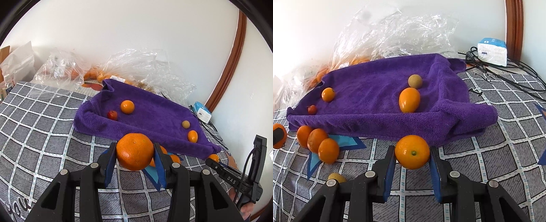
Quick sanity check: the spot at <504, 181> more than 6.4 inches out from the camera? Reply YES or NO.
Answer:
NO.
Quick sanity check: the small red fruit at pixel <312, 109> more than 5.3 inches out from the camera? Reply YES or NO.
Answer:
YES.
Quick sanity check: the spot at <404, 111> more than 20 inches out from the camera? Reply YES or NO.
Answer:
NO.
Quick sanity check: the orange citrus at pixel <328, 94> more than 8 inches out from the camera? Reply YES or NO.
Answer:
YES.
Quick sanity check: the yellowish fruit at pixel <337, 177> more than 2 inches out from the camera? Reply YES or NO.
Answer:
YES.
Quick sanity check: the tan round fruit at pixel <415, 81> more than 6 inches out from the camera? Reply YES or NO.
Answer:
YES.
